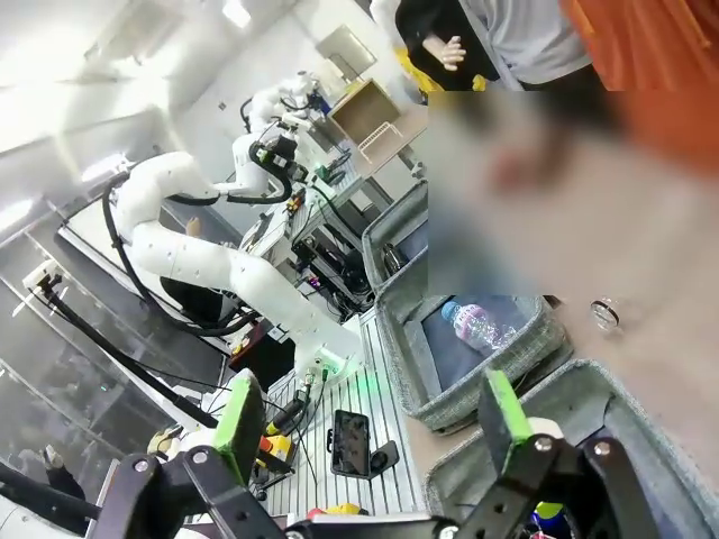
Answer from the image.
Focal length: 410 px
**Question:** Where along the depth axis is pixel (90, 39), counting from the camera in meters?
**Answer:** 2.1 meters

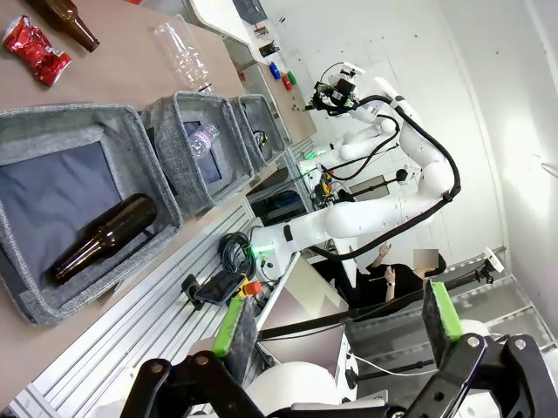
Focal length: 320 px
**Question:** Where along the depth axis is pixel (138, 161), counting from the camera in meters?
**Answer:** 0.5 meters

